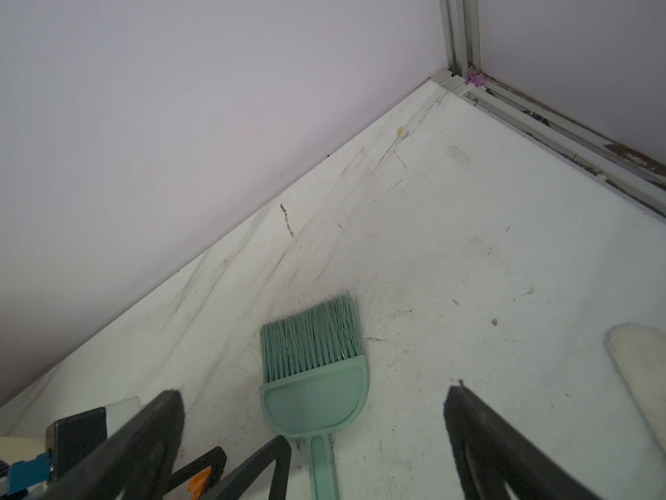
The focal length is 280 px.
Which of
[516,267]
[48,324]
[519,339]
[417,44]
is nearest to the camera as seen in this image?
[519,339]

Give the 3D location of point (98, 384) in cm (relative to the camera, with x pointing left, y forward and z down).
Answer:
(38.2, 43.1, 20.5)

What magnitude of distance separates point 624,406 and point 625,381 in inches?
0.58

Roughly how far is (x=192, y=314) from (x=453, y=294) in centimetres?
35.4

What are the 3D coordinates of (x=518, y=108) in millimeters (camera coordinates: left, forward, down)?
(-239, 380, -173)

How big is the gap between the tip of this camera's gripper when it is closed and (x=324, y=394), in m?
0.201

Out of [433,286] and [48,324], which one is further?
[48,324]

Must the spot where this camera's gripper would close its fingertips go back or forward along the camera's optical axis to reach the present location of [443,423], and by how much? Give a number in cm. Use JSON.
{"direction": "forward", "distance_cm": 13.8}

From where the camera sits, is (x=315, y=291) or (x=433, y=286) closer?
(x=433, y=286)

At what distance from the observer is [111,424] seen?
6.61 inches

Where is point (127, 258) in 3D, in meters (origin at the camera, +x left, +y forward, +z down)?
(0.351, 0.450, 0.013)

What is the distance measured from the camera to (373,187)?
36.9 cm

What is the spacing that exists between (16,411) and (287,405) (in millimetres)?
621

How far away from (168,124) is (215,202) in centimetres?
12.9

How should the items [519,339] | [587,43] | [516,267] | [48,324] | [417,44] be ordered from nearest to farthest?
[519,339], [516,267], [587,43], [417,44], [48,324]

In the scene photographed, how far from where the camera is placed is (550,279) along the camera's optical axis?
0.246 meters

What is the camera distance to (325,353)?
0.296 m

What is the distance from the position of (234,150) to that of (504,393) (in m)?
0.405

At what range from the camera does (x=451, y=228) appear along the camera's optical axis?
301mm

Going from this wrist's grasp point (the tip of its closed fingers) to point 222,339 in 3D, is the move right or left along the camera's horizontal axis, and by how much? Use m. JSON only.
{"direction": "left", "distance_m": 0.138}

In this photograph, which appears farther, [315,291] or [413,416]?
[315,291]

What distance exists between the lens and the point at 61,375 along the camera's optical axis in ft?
1.602

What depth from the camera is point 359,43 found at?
1.222 ft

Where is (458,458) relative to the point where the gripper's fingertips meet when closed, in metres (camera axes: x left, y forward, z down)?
(-0.048, -0.003, 0.013)

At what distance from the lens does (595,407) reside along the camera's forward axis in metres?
0.204

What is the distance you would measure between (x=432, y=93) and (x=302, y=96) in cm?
18.1

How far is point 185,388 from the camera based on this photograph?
355mm
